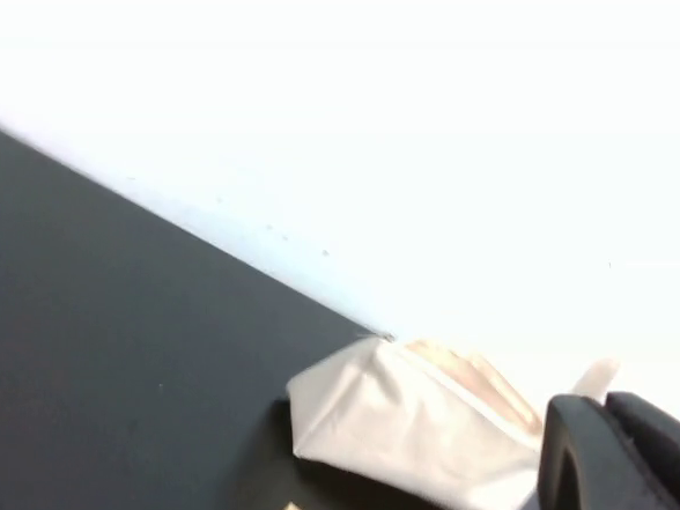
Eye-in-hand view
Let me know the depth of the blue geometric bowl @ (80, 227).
I can't spot any blue geometric bowl.

Checking: how far is the spot at pixel (619, 337) from my camera right now?
81.8 cm

depth of the spot at pixel (488, 94)
63.9 cm

Can you see whether the pale wall @ (422, 120) or the spot at pixel (344, 496) is farther from the camera?
The pale wall @ (422, 120)

